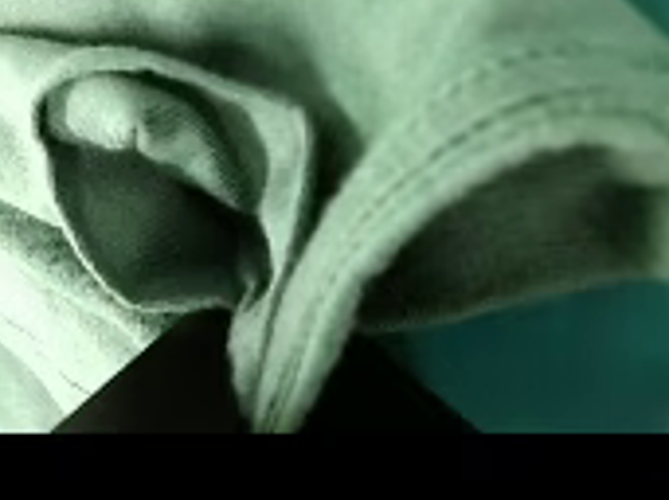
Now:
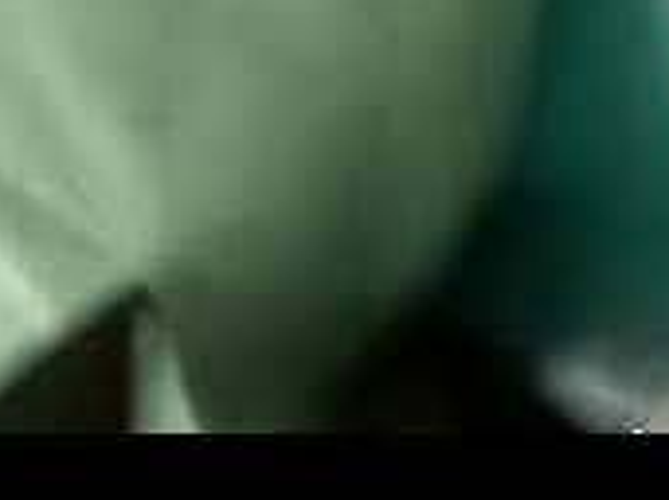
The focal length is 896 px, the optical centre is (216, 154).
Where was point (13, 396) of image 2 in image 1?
on the gripper
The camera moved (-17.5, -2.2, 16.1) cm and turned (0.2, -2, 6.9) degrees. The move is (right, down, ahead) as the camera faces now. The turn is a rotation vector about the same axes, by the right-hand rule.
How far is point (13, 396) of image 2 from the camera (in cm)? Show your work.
In image 1: it moves with the camera, so can't triangulate
Depth by eye ≈ 11.4 cm
